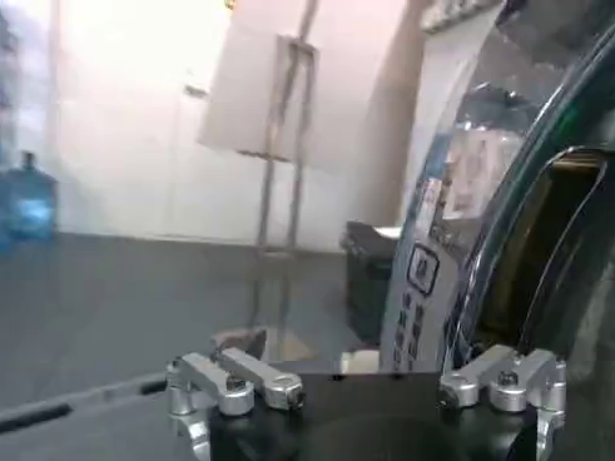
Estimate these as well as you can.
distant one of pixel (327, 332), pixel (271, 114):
pixel (327, 332)
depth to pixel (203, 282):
2.28 metres
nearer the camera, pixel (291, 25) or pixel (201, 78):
pixel (291, 25)
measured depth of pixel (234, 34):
1.26 metres
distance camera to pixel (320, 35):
1.36 metres
